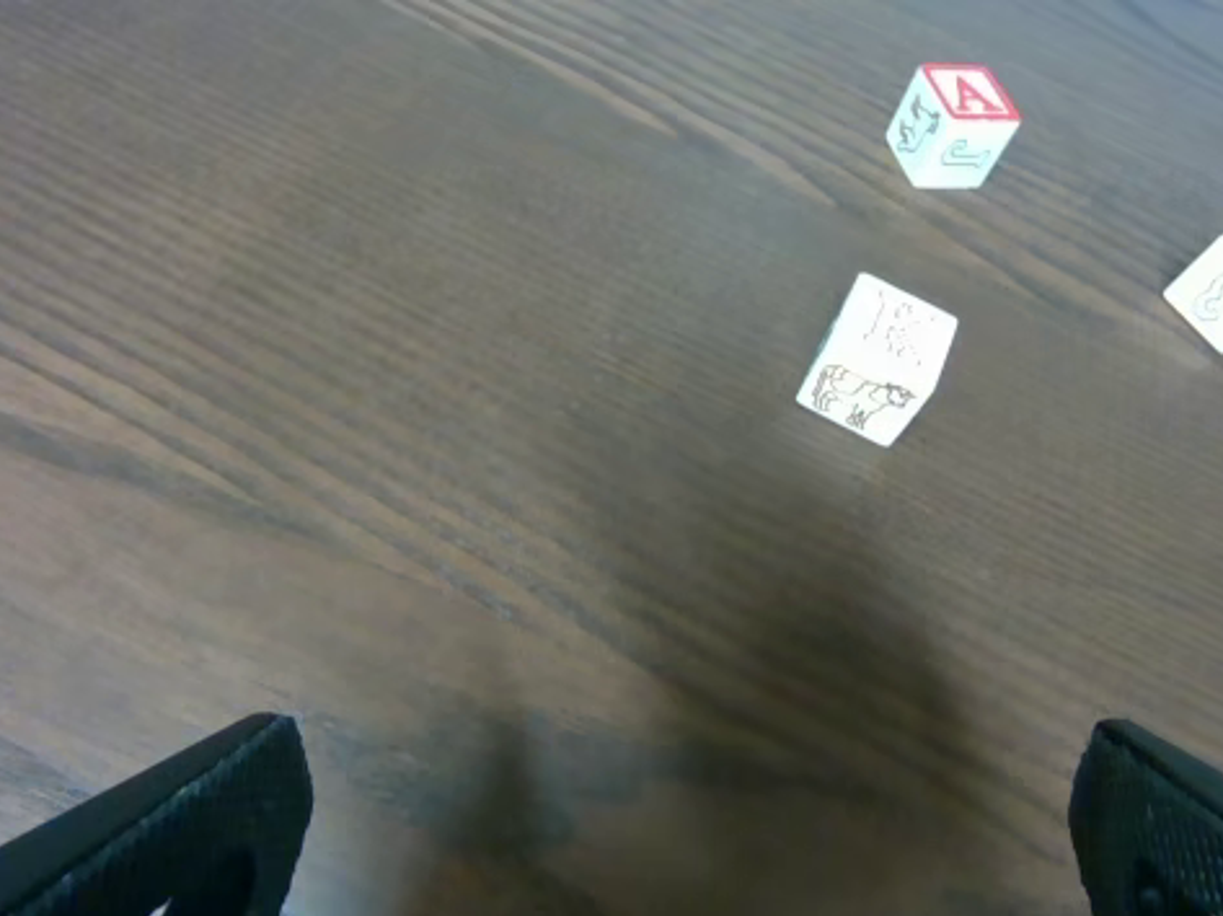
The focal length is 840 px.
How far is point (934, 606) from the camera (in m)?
0.218
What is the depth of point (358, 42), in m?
0.279
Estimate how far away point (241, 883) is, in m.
0.083
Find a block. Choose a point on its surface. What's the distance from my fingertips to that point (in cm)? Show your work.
Where the fingertips would meet: at (675, 765), depth: about 9.5 cm
Block: at (880, 358), depth: about 21.9 cm
Ahead = object depth - fingertip depth = 21.9 - 9.5 = 12.4 cm
Right of the fingertips: about 5.2 cm
Down from the fingertips: about -6.2 cm
Total distance = sqrt(ahead^2 + right^2 + down^2) = sqrt(12.4^2 + 5.2^2 + (-6.2)^2) = 14.8 cm
